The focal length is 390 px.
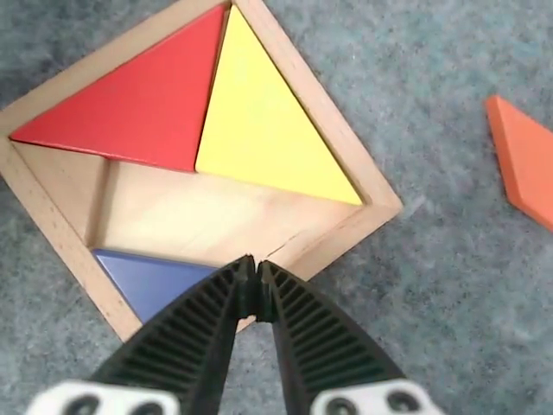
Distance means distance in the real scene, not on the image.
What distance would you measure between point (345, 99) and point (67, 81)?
0.381ft

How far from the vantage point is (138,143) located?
15.8cm

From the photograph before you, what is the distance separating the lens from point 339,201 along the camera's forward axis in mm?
167

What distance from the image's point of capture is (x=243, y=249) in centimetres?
16.5

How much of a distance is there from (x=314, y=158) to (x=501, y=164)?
3.40 inches

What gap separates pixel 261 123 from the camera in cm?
16.5

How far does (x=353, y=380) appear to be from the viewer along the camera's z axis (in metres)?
0.08

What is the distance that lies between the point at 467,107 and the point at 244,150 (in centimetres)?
10.6

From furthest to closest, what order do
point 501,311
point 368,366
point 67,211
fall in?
1. point 501,311
2. point 67,211
3. point 368,366

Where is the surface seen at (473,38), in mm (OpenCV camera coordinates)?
(95, -78, 185)

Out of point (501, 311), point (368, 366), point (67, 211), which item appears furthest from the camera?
point (501, 311)

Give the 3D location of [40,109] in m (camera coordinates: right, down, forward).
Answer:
(-0.092, -0.037, 0.156)

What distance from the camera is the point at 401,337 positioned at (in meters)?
0.17

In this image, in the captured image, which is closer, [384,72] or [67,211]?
[67,211]

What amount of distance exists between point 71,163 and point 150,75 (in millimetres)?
47

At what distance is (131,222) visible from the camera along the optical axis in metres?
0.16

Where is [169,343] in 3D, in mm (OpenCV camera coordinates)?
(-23, 32, 90)

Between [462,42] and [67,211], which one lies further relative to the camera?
[462,42]

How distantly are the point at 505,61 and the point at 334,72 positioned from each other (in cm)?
8.3

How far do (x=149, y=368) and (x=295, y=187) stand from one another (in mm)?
99

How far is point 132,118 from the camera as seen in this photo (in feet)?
0.52

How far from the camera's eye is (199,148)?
0.16m

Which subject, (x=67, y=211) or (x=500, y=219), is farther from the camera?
(x=500, y=219)
